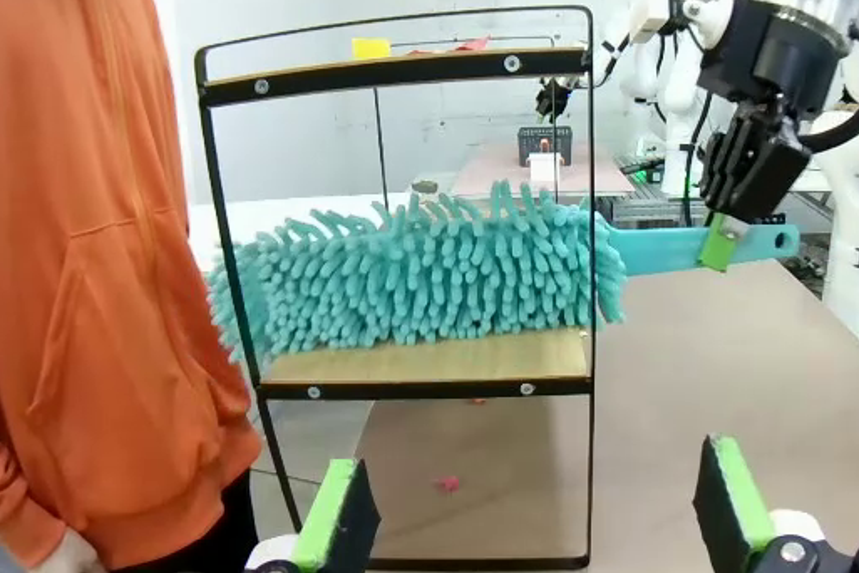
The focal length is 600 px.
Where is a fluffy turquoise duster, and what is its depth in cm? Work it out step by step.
Pixel: (449, 270)
Edges: (424, 203), (438, 339)
Span in pixels = sqrt((438 - 424)**2 + (339 - 203)**2) = 137 px
Physical span ~ 8.5 cm
Depth = focal length * physical span / span in pixels = 600 * 8.5 / 137 = 37.2 cm
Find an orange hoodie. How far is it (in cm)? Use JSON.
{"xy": [101, 397], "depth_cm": 40.5}
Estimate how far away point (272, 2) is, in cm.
235.5
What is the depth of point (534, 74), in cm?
27.5
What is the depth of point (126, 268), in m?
0.427
